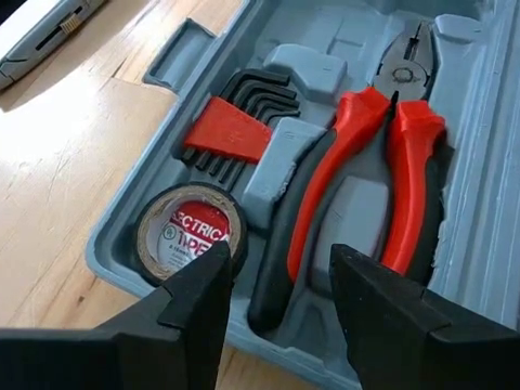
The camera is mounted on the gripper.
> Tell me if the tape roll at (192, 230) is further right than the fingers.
no
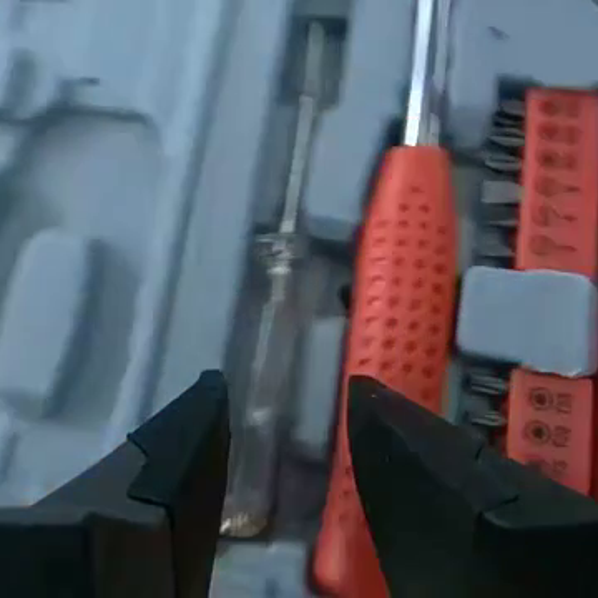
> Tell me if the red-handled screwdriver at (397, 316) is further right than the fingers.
yes
